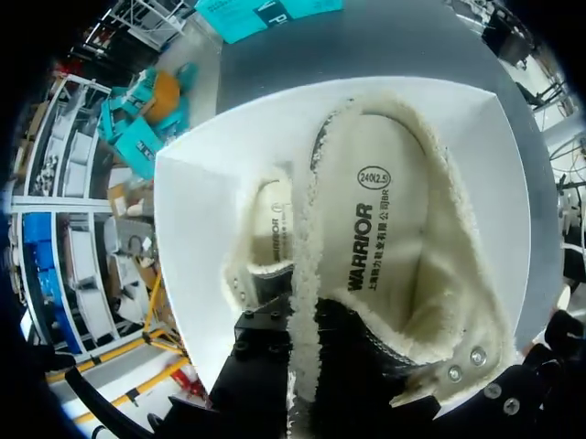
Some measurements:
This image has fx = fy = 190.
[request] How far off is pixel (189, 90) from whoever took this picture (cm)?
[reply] 119.3 cm
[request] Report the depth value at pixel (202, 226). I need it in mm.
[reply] 195 mm
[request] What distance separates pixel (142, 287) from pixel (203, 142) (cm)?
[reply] 202.0 cm
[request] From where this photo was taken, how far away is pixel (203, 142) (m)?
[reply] 0.141 m
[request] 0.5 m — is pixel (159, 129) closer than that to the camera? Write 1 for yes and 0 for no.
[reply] 0
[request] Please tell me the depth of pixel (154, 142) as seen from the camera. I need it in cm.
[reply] 96.6 cm
